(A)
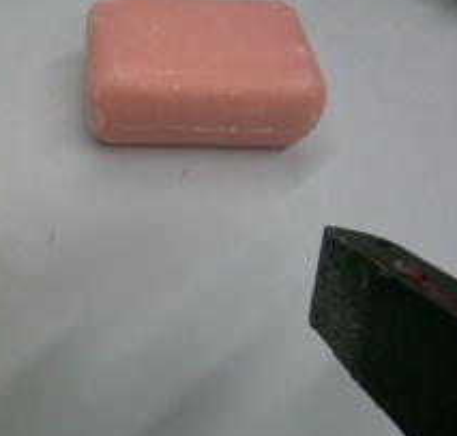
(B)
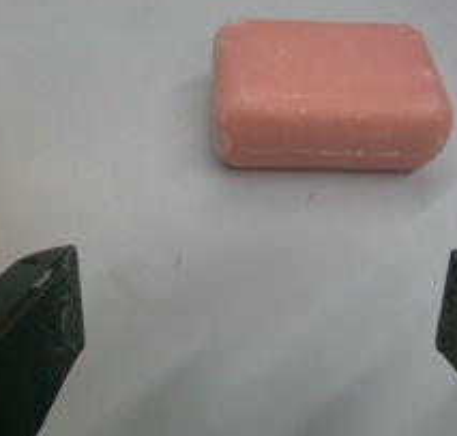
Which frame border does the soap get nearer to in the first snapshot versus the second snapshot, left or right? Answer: left
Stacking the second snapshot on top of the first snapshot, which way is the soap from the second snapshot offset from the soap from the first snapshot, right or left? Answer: right
